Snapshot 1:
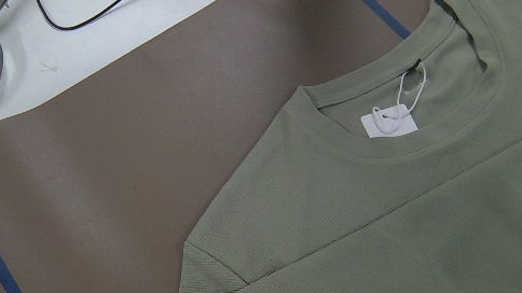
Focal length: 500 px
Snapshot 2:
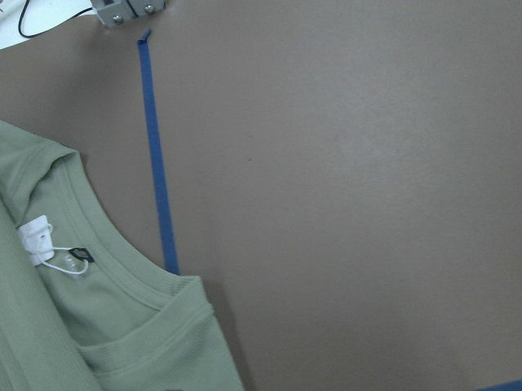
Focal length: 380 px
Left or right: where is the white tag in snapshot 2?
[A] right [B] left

B

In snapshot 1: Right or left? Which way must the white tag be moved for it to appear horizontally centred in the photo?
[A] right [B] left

B

